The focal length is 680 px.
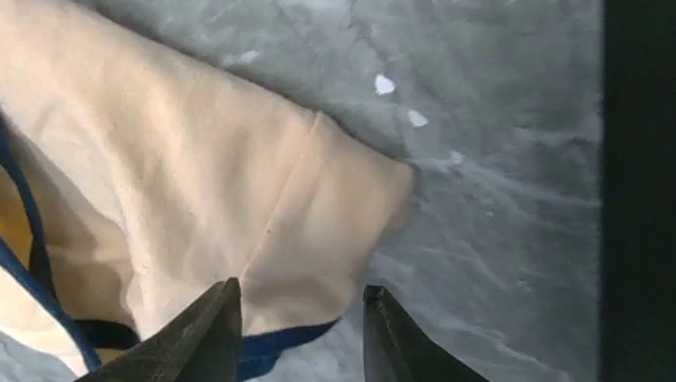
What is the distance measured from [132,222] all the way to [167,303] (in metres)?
0.02

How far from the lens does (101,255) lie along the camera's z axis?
0.532 ft

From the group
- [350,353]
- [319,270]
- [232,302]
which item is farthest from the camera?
[350,353]

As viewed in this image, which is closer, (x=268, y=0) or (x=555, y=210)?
(x=268, y=0)

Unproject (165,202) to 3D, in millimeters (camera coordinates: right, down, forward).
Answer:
(-37, 3, 144)

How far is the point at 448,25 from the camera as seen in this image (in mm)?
138

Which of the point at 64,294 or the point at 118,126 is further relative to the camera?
the point at 64,294

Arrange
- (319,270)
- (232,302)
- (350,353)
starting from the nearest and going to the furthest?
1. (232,302)
2. (319,270)
3. (350,353)

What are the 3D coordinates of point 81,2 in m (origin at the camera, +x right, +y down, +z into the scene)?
(-0.054, -0.039, 0.140)

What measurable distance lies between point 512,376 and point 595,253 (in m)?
0.05

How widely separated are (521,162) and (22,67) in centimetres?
10.7

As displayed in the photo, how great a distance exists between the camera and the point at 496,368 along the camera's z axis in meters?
0.19

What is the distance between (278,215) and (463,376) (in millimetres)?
66

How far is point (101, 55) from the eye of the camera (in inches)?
5.19

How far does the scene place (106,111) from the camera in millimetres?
134

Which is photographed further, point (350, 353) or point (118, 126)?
point (350, 353)

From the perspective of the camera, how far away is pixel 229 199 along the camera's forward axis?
14.5 cm

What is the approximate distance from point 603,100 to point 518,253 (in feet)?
0.14

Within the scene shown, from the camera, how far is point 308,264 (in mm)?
154

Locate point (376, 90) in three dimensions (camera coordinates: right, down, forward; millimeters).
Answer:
(8, -22, 146)

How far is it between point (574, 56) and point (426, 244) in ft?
0.18

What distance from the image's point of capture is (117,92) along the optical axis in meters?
0.13

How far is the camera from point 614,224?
0.16 meters
